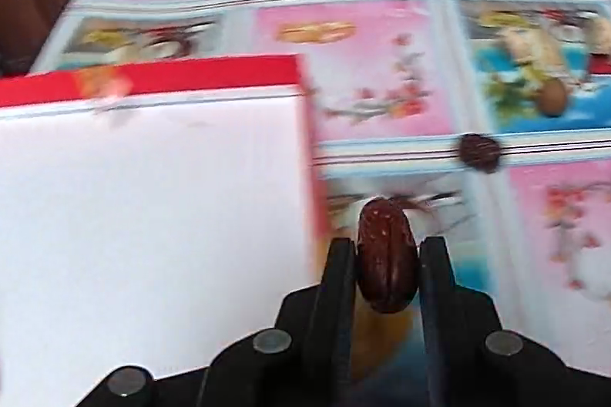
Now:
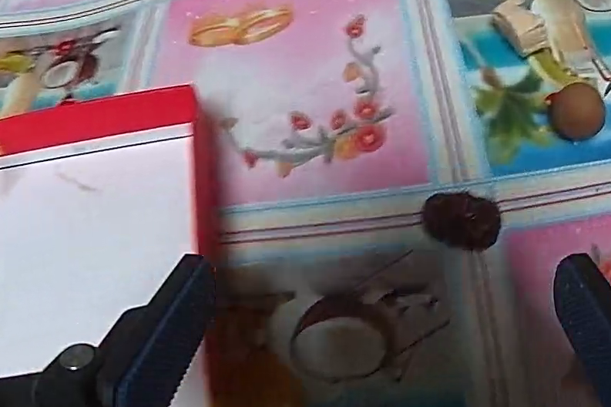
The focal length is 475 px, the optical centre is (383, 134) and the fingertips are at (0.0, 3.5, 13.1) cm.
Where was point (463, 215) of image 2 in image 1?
[485, 150]
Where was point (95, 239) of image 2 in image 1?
[208, 159]
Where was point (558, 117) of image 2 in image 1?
[541, 103]
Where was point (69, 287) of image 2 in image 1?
[182, 193]
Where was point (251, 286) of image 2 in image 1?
[332, 190]
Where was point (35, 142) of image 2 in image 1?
[159, 86]
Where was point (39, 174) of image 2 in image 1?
[151, 114]
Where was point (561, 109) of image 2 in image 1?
[543, 98]
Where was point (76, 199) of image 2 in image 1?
[188, 132]
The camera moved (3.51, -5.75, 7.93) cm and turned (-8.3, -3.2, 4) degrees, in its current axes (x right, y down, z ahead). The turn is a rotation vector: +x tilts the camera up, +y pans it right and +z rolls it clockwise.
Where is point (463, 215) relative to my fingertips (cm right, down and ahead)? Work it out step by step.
Same point in image 1: (485, 150)
Lens distortion: small
Without the rotation = (485, 150) rotated by (8.3, 3.2, -4) degrees = (512, 72)
Parallax in y = 72 − 215 = -143 px
Pixels from centre = 72 − 134 = -62 px
Depth = (focal length × move down − pixels from centre × move ahead) / parallax = (475 × (-5.75) − (-62) × 7.93) / (-143) = (-2731.25 − (-491.66)) / (-143) = -2239.59 / (-143) = 15.7 cm
Right of the camera = (x − centre x) × depth / focal length = (463 − 383) × 15.7 / 475 = 2.6 cm
Down from the camera = (y − centre y) × depth / focal length = (215 − 134) × 15.7 / 475 = 2.7 cm
Offset = (right, down, depth) − fingertips = (2.6, 2.7, 15.7) − (0.0, 3.5, 13.1) = (2.6, -0.8, 2.6) cm
If I closed now, would that point be between the fingertips? no
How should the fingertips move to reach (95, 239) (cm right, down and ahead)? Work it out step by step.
Same point in image 1: (208, 159)
Lens distortion: too large to triangulate
Depth ≈ 15.8 cm
Right of the camera ≈ -11.3 cm
Down from the camera ≈ 4.1 cm
Offset = (right, down, depth) − fingertips = (-11.3, 4.1, 15.8) − (0.0, 3.5, 13.1) = (-11.3, 0.6, 2.7) cm
If I closed now, would that point be between the fingertips? no
